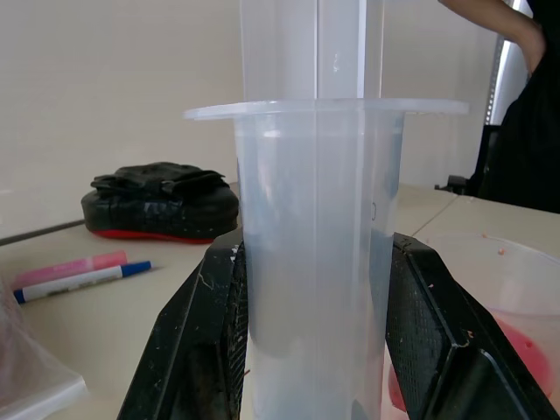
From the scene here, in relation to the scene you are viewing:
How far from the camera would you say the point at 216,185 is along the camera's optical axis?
50.0cm

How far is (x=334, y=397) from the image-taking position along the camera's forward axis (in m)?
0.09

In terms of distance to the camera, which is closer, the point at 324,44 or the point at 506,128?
the point at 324,44

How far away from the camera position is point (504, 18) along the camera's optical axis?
77.0 cm

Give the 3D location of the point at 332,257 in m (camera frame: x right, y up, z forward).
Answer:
(0.011, -0.010, 0.073)

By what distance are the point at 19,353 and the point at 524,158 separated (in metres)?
0.98

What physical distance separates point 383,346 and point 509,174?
929mm

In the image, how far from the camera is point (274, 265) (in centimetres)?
7.6

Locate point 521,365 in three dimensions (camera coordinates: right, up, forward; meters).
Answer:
(0.041, -0.026, 0.056)

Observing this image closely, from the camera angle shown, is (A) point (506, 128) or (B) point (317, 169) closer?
(B) point (317, 169)

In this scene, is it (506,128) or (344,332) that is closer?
(344,332)

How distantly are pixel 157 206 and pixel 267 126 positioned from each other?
39.1 cm

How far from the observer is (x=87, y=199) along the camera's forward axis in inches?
18.62

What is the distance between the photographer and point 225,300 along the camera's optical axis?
0.210 ft

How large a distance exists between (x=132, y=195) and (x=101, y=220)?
2.13 inches

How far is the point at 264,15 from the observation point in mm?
77

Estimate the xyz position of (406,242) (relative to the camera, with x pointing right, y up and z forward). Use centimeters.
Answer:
(3.0, -0.7, 8.0)

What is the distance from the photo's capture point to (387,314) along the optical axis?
3.31 inches

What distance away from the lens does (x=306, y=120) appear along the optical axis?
6.8 centimetres

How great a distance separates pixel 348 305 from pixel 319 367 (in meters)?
0.02

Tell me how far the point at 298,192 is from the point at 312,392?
0.167 ft
